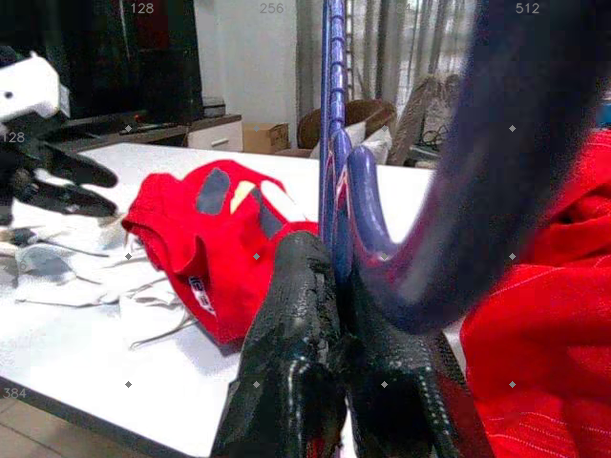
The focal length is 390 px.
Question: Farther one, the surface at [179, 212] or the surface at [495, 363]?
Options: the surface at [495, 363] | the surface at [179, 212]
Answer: the surface at [179, 212]

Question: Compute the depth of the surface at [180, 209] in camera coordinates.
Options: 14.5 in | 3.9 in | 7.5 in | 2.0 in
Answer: 14.5 in

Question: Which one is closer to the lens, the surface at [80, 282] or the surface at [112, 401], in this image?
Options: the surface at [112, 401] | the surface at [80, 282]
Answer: the surface at [112, 401]

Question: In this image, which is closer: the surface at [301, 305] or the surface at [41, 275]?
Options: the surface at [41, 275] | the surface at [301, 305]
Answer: the surface at [301, 305]

